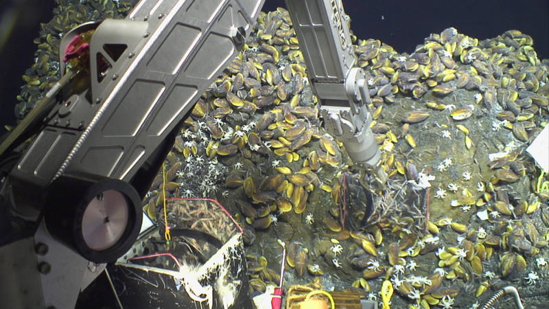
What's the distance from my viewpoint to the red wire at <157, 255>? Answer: 1588 millimeters
